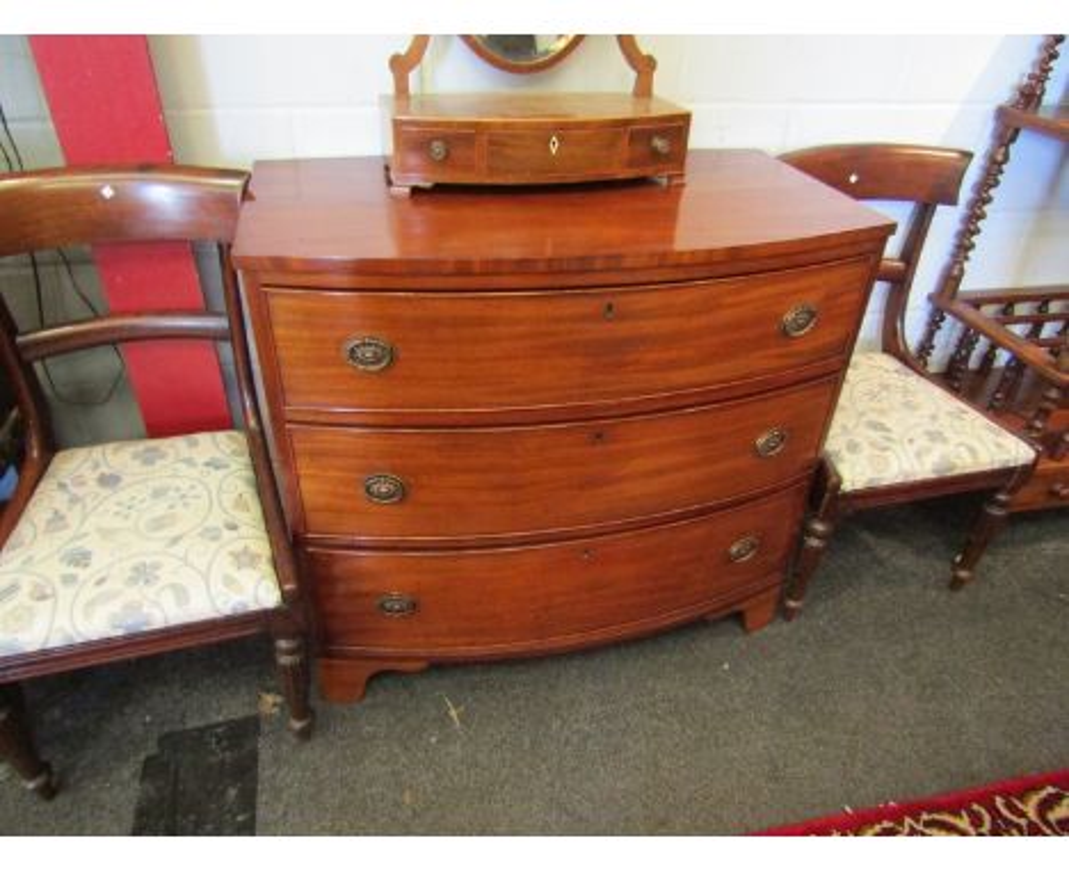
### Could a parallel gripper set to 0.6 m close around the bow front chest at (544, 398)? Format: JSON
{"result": false}

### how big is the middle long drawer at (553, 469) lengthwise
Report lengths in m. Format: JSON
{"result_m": 0.89}

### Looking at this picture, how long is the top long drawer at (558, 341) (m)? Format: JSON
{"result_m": 0.90}

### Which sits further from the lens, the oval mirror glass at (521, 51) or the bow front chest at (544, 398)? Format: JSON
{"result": "oval mirror glass"}

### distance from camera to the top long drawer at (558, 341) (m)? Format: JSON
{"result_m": 1.42}

